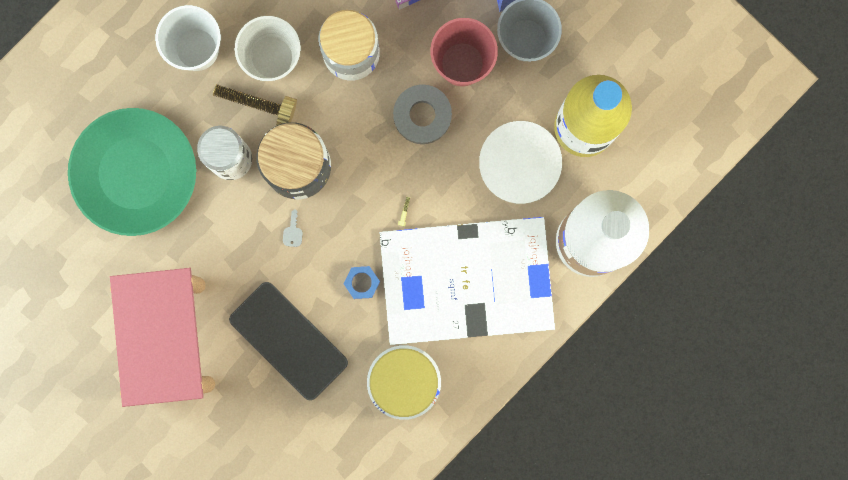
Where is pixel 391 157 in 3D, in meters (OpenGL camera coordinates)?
(-0.040, 0.102, -2.384)

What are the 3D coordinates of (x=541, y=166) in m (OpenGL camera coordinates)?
(0.145, 0.091, -2.379)

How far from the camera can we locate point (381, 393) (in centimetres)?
225.7

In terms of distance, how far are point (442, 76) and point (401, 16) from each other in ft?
0.478

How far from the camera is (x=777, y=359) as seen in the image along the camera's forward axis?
3.238 meters

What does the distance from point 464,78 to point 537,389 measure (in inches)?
38.28

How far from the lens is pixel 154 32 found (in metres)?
2.393

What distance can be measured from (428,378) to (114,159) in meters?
0.482

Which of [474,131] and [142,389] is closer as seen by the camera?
[142,389]

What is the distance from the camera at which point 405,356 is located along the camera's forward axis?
2.259m

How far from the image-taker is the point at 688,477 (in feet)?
10.588

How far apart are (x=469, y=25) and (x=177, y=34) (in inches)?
14.29

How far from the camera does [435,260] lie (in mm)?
2365

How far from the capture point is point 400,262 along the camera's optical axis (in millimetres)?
2365

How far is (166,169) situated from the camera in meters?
2.379

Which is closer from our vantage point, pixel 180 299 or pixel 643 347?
pixel 180 299

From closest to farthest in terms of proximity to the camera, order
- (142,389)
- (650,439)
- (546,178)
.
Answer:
(142,389)
(546,178)
(650,439)
